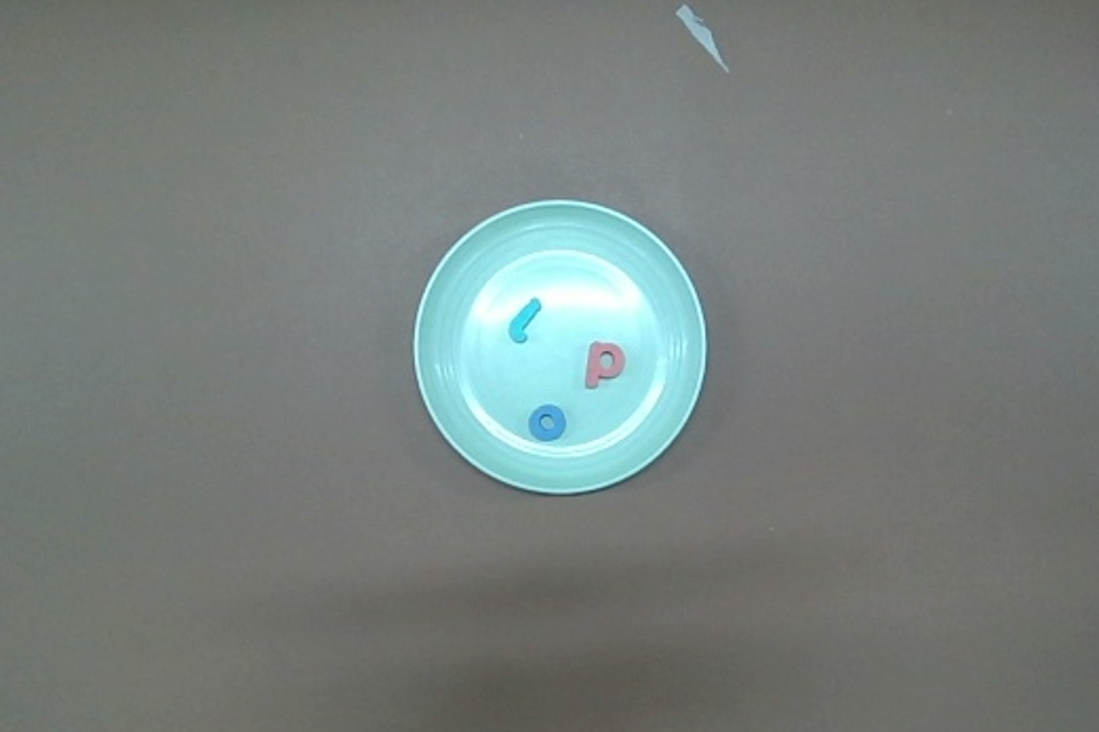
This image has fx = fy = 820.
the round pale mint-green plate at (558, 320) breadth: 0.20 m
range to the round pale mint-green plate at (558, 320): 0.57 m
